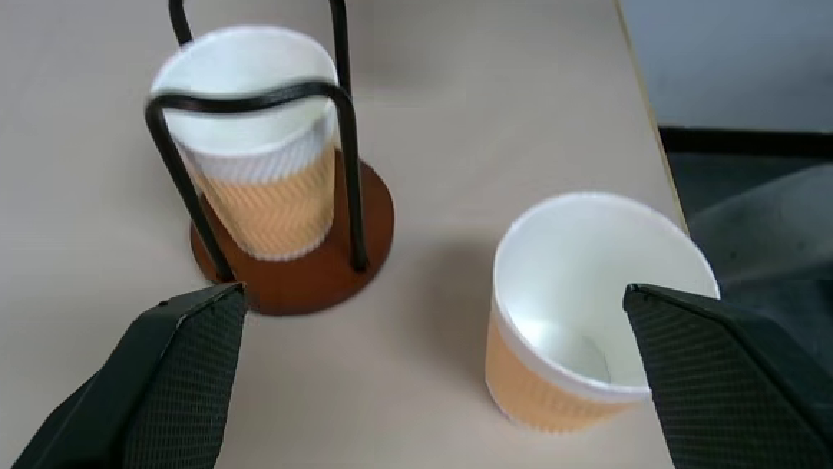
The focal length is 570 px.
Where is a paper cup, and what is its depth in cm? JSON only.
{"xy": [557, 248], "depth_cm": 21.6}
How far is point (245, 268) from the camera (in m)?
0.272
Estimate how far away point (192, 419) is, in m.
0.078
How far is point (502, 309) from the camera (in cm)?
18.2
